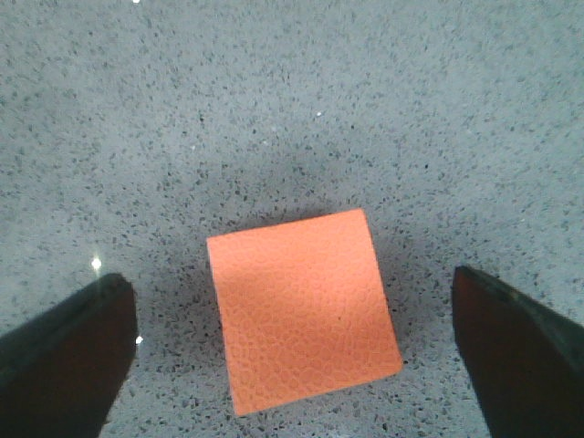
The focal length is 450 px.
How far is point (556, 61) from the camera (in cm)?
27.3
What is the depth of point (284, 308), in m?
0.153
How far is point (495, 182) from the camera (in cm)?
24.4
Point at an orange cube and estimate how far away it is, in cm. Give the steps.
Location: (301, 307)
Edge pixels: (285, 222), (320, 393)
Size in pixels = sqrt((320 - 285)^2 + (393 - 222)^2) = 175 px
Physical size ≈ 5.8 cm
Distance = focal length * physical size / size in pixels = 450 * 5.8 / 175 = 14.9 cm
